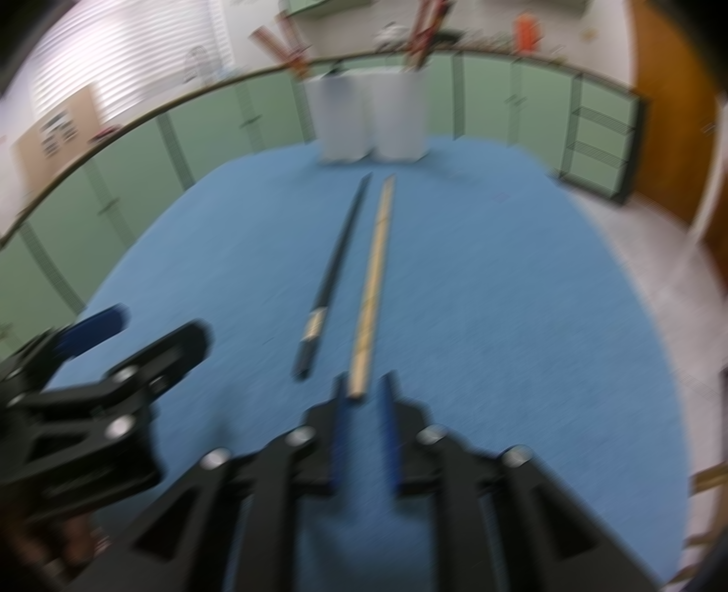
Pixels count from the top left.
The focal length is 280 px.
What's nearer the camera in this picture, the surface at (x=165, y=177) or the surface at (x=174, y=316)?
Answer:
It's the surface at (x=174, y=316).
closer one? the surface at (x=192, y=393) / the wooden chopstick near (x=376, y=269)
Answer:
Looks like the surface at (x=192, y=393).
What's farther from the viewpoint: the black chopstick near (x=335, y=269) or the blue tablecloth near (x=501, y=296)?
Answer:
The black chopstick is the farther one.
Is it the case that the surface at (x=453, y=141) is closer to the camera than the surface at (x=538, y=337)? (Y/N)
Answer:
N
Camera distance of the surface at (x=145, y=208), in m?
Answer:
It's roughly 1.013 meters from the lens.
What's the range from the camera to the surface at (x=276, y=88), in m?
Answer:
I'd say 1.277 meters.
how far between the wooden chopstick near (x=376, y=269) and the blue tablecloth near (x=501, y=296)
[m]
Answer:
0.080 meters or so.
